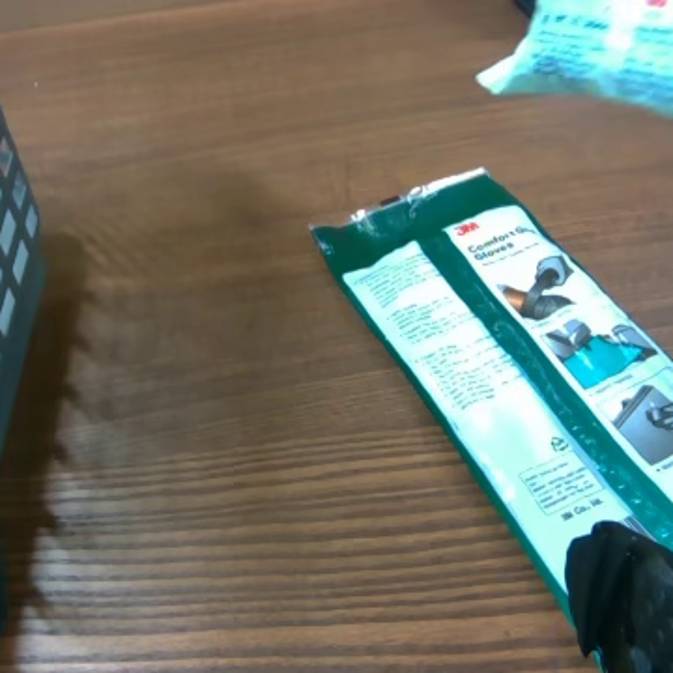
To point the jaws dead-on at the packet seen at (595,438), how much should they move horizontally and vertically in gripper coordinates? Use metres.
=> right: 0.146 m, then down: 0.101 m
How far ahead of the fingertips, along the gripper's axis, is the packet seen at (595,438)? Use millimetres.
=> 172 mm
